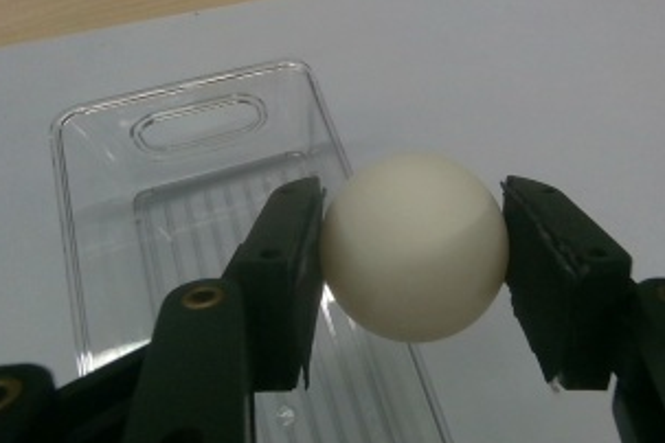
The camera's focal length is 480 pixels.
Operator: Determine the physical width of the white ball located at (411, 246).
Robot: around 1.4 inches
